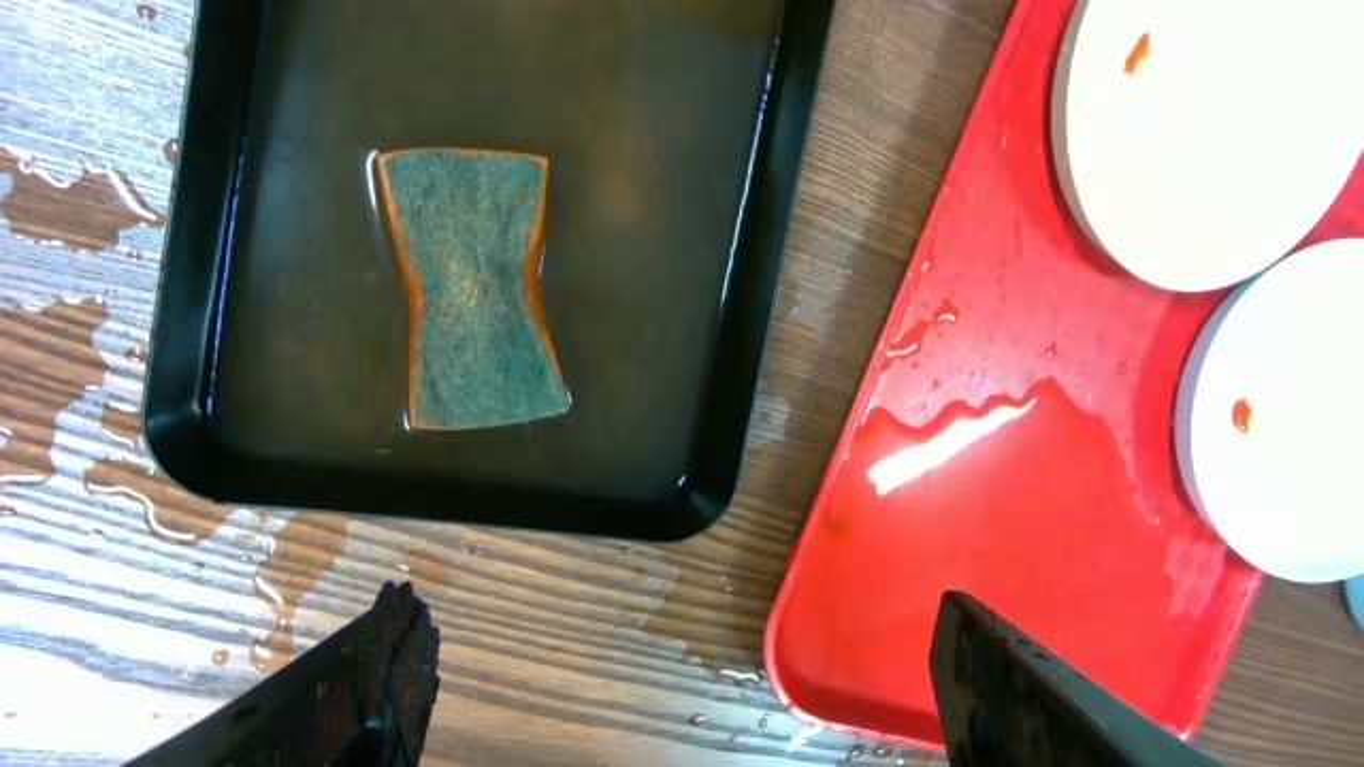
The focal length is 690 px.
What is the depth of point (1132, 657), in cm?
38.8
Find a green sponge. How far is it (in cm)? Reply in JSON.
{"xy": [461, 194], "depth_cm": 22.2}
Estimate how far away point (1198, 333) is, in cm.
36.5
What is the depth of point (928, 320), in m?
0.313
